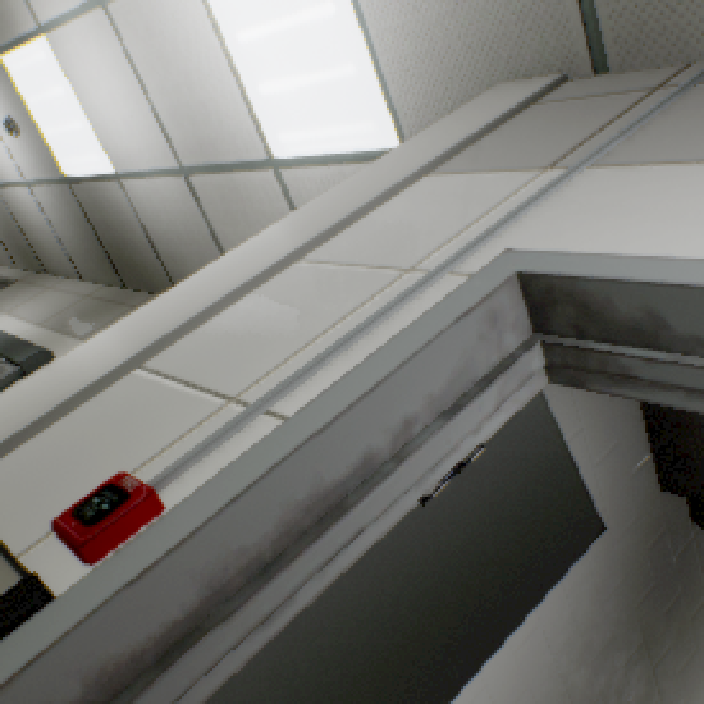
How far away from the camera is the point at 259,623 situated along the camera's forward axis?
122cm

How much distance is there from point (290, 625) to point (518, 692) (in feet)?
6.87

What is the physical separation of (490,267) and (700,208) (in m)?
0.39

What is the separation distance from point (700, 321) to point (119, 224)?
554 centimetres

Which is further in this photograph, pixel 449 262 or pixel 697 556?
pixel 697 556

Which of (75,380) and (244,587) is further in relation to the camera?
(75,380)

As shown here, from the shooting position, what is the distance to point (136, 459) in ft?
4.85

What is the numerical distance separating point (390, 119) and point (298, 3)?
0.60 meters

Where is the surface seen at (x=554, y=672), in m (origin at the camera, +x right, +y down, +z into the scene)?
(0.80, 1.28, 3.21)

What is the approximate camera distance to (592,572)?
3.28 metres

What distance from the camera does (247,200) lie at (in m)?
4.61

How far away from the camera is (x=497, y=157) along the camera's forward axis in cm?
224

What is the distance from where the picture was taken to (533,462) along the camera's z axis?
162 centimetres

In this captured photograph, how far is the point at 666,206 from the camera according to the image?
159 cm

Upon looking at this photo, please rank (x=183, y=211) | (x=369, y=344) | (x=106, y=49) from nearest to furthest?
(x=369, y=344) < (x=106, y=49) < (x=183, y=211)

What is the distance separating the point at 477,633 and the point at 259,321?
81 centimetres

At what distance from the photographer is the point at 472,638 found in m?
1.53

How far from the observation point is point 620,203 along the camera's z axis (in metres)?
1.68

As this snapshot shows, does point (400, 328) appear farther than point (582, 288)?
Yes

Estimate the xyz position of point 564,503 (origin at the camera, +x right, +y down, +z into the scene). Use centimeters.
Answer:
(43, 31, 167)

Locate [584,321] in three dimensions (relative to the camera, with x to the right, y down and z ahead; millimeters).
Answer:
(412, -52, 1455)

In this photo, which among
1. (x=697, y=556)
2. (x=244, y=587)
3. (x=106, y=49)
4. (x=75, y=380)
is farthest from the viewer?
(x=106, y=49)

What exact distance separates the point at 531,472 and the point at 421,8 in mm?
1964
